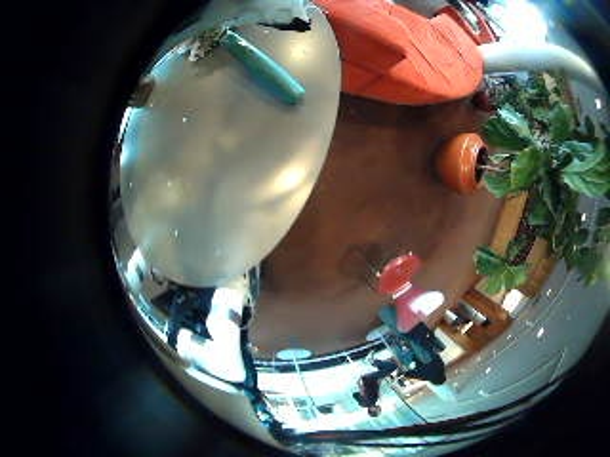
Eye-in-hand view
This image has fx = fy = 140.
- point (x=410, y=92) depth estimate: 81.6 cm
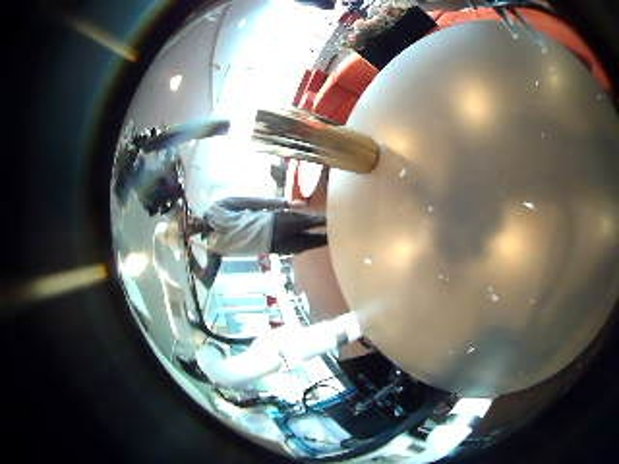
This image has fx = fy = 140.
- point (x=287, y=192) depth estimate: 276.5 cm
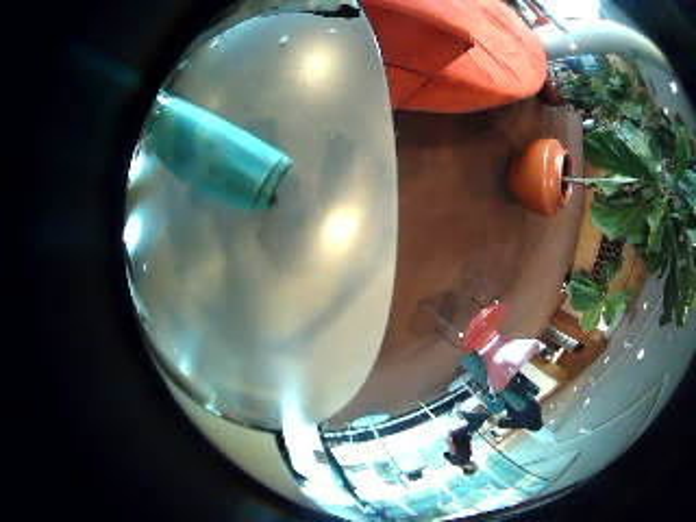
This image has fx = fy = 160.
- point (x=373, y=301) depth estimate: 13.8 cm
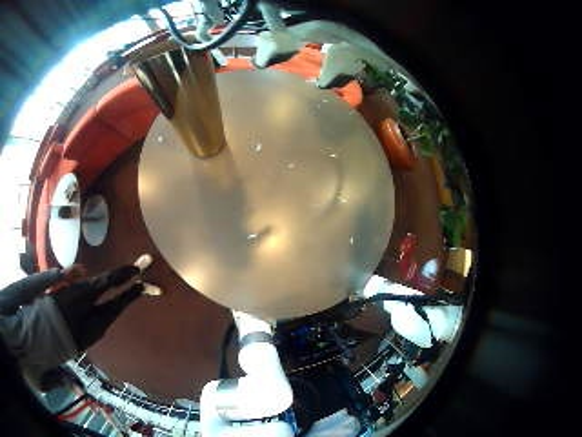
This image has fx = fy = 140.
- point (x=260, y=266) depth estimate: 33.5 cm
